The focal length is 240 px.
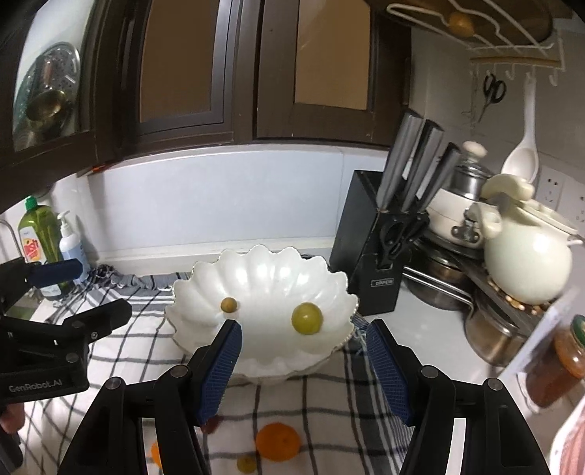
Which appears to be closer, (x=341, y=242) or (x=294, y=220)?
(x=341, y=242)

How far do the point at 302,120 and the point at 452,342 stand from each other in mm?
513

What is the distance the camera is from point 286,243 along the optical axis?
51.4cm

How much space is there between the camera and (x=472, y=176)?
1.034 ft

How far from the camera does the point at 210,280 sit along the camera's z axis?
1.333ft

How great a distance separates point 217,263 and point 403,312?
0.350 metres

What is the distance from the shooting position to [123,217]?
1.407ft

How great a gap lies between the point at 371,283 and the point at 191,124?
0.522 m

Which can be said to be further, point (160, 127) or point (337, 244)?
point (160, 127)

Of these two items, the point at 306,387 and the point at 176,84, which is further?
the point at 176,84

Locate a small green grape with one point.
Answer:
(246, 463)

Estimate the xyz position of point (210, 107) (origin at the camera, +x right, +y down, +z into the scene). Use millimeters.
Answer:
(-197, -312, 496)

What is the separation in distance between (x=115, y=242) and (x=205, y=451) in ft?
1.534

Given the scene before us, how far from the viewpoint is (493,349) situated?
0.846 ft

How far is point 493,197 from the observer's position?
0.874ft

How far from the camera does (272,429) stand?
7.40 inches

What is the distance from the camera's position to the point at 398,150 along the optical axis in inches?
9.22

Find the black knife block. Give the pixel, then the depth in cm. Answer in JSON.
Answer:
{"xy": [364, 238], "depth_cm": 32.8}

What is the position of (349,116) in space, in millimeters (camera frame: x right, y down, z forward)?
(121, -269, 477)

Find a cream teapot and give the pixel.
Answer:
[526, 258]
